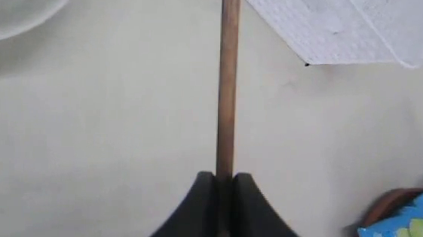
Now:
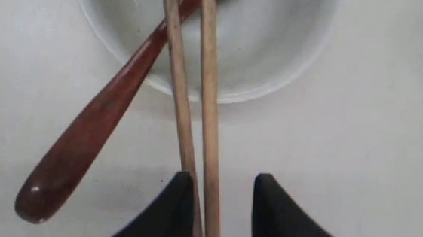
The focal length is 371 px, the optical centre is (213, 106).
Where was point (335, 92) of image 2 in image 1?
[143, 32]
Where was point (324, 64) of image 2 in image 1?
[127, 5]
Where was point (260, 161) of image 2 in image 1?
[73, 110]
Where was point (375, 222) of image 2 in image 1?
[201, 151]
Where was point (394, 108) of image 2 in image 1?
[204, 44]
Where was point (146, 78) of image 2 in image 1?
out of view
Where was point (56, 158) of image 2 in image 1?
out of view
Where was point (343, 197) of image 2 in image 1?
[167, 133]
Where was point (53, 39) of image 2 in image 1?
out of view
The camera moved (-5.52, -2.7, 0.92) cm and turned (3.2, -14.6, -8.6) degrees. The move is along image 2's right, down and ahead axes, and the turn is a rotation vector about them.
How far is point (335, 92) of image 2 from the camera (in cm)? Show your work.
Match in image 1: (143, 32)
Lens distortion: small
With the camera's turn undone = (143, 32) rotated by (-3.2, 14.6, 8.6) degrees = (248, 52)
Shift in x = 248 - 335 = -87 px
Pixels from centre = 248 - 213 = 35 px
Depth = (focal length · move right - pixels from centre · move ahead) / shift = (371 · (-5.52) - 35 · 0.92) / (-87) = (-2047.92 - 32.2) / (-87) = -2080.12 / (-87) = 23.9 cm
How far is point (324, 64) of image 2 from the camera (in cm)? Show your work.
Match in image 1: (127, 5)
Lens distortion: small
With the camera's turn undone = (127, 5) rotated by (-3.2, 14.6, 8.6) degrees = (237, 24)
Shift in x = 237 - 324 = -87 px
Pixels from centre = 237 - 213 = 24 px
Depth = (focal length · move right - pixels from centre · move ahead) / shift = (371 · (-5.52) - 24 · 0.92) / (-87) = (-2047.92 - 22.08) / (-87) = -2070 / (-87) = 23.8 cm
